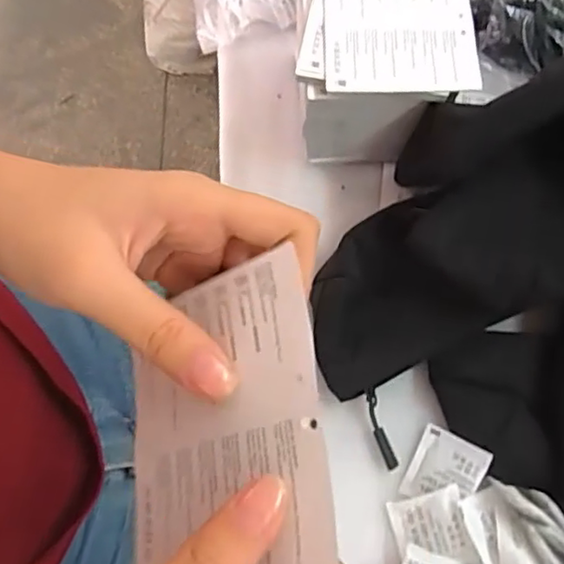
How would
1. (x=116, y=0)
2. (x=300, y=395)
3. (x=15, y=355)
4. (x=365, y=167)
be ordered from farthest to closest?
(x=116, y=0), (x=365, y=167), (x=15, y=355), (x=300, y=395)

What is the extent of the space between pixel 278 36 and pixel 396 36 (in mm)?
132

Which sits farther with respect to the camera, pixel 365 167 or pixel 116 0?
pixel 116 0

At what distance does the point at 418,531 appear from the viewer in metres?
0.348

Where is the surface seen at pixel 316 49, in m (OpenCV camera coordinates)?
(0.021, -0.139, 0.357)

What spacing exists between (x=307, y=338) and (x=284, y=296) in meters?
0.017

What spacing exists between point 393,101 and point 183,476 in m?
0.241

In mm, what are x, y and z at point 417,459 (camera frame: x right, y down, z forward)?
(81, 104, 364)

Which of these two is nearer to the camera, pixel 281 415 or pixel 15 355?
pixel 281 415

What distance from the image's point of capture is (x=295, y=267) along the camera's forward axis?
19.9 cm

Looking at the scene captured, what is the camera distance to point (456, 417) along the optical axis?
1.185 ft

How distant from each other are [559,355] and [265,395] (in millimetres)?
246

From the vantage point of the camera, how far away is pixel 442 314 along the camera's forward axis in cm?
35.1

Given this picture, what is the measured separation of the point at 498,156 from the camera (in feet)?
1.103

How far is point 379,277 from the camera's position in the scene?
36.3cm

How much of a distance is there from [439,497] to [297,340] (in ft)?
0.662

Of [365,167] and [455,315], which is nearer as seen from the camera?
[455,315]

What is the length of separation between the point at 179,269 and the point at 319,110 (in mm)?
178

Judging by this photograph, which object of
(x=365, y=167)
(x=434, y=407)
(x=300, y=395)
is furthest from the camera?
(x=365, y=167)

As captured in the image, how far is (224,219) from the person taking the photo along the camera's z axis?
21.0 centimetres

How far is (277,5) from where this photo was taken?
1.488 feet

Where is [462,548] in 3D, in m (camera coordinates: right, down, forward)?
(0.099, 0.145, 0.339)

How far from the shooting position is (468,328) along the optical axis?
1.158ft
